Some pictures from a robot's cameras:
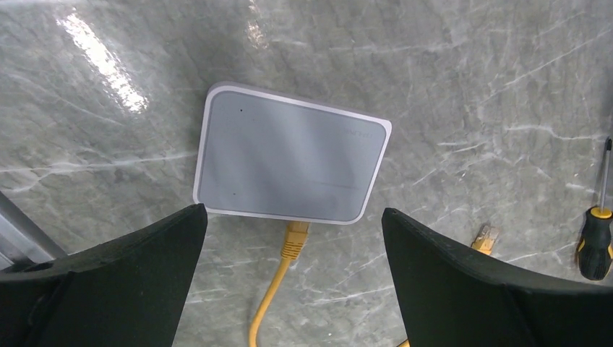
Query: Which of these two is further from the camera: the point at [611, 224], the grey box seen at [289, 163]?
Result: point at [611, 224]
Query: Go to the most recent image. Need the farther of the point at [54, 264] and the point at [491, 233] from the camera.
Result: point at [491, 233]
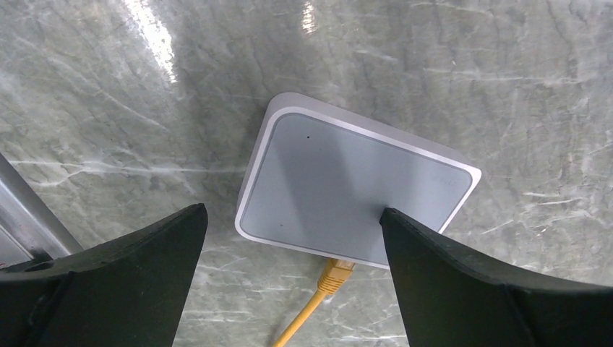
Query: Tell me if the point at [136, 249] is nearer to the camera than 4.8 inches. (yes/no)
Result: Yes
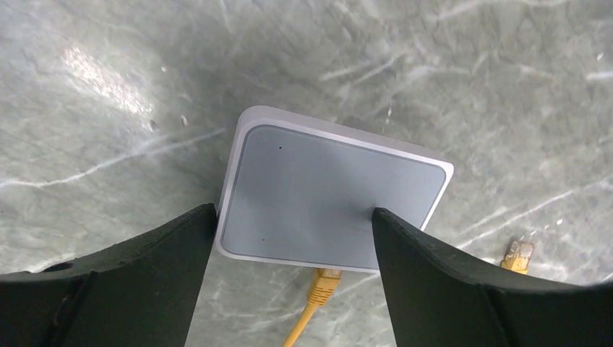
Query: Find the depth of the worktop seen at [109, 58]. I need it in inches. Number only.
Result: 4.8
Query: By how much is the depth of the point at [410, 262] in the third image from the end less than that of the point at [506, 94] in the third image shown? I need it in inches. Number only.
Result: 2.1
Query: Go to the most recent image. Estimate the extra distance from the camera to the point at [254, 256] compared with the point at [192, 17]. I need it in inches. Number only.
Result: 1.1
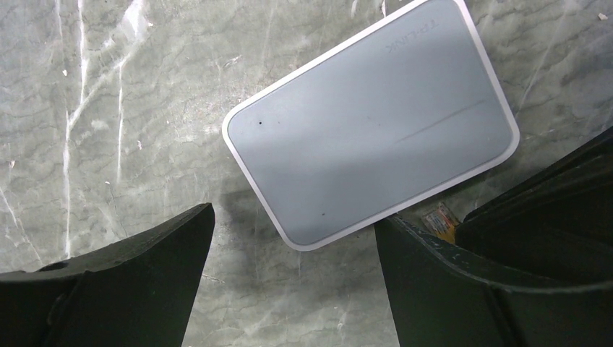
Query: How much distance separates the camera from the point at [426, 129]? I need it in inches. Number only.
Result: 4.7
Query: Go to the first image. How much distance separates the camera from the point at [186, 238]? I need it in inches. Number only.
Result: 5.0
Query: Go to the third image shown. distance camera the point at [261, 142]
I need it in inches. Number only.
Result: 4.9
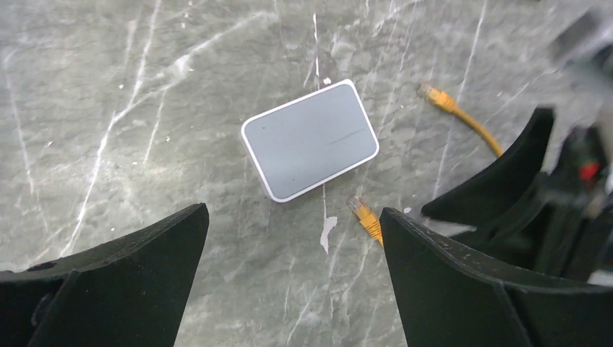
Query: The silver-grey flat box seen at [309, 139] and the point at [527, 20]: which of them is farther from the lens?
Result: point at [527, 20]
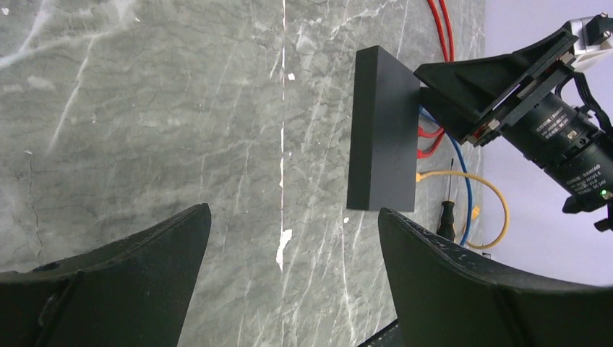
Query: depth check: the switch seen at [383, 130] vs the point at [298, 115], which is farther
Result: switch seen at [383, 130]
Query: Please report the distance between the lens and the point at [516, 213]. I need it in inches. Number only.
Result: 26.8
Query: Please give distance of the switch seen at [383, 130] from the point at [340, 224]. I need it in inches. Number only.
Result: 3.9
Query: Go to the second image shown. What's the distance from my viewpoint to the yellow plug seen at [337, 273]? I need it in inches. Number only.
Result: 6.9
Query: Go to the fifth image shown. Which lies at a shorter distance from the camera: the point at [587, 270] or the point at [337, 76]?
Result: point at [587, 270]
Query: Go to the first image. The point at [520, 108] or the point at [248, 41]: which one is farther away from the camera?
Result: point at [520, 108]
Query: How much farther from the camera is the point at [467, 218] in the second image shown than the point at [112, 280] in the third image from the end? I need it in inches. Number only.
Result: 4.5
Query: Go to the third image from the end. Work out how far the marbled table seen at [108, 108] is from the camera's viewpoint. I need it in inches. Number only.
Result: 6.1
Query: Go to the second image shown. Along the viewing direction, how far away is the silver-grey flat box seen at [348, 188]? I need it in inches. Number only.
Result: 5.5
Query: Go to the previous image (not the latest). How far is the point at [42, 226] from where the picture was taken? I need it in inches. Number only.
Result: 8.4
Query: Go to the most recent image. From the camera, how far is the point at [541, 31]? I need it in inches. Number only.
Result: 25.6
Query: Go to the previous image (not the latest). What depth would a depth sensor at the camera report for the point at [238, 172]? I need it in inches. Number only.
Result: 10.0
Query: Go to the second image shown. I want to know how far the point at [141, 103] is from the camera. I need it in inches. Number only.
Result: 5.3
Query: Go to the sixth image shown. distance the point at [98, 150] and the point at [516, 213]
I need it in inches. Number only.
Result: 30.7
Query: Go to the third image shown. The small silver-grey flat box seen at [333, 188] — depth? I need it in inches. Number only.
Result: 5.5
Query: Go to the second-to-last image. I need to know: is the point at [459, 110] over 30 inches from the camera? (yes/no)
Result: No
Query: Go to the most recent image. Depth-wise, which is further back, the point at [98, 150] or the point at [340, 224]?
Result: point at [340, 224]
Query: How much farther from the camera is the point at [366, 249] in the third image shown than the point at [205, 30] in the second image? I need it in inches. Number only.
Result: 1.4
